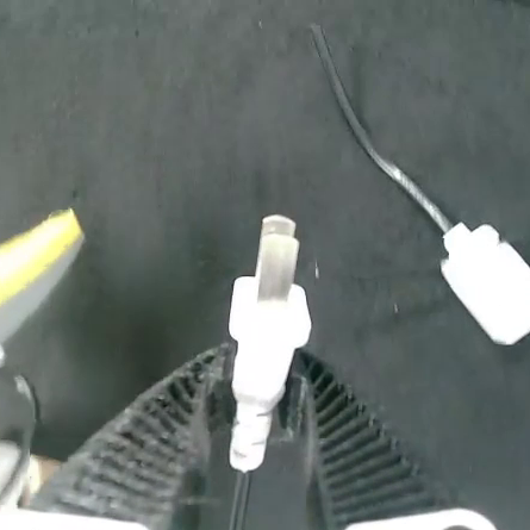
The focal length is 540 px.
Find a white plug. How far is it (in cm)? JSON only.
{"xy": [491, 279], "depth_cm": 24.9}
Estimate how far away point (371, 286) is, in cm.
27.6
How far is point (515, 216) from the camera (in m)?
0.265
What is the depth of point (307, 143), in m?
0.282
